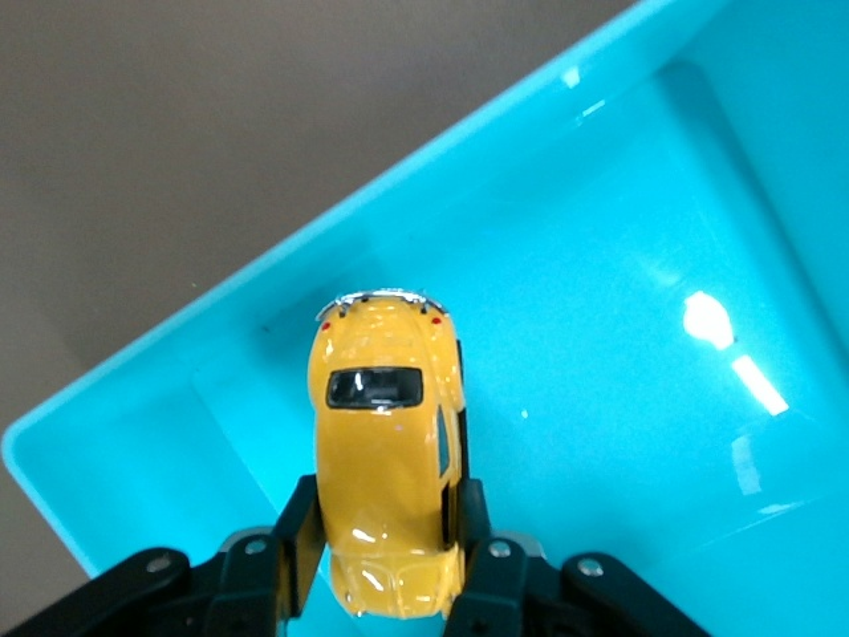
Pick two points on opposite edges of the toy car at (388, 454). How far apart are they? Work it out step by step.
Real size: about 4.3 cm
Endpoints: (316, 459), (465, 449)
Size in the image = sqrt((465 - 316)^2 + (459 - 449)^2) = 149 px
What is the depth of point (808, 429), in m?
0.24
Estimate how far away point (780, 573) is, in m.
0.21
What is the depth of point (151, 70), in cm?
24.9
